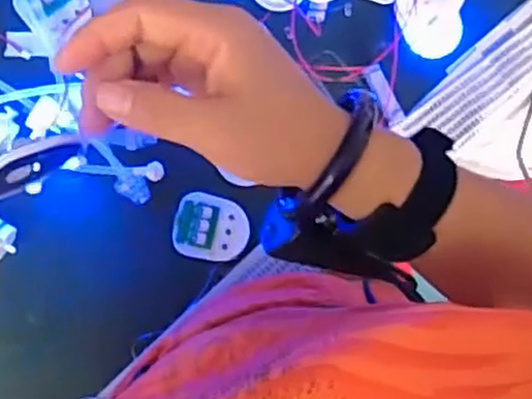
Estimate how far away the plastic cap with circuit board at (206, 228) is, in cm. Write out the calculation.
Opposite edges: (171, 229), (251, 229)
True size ≈ 6.3 cm
Apparent size = 251 - 171 = 80 px
Focal length ≈ 730 px
Distance from the camera = focal length × true size / apparent size = 730 × 6.3 / 80 = 57.5 cm
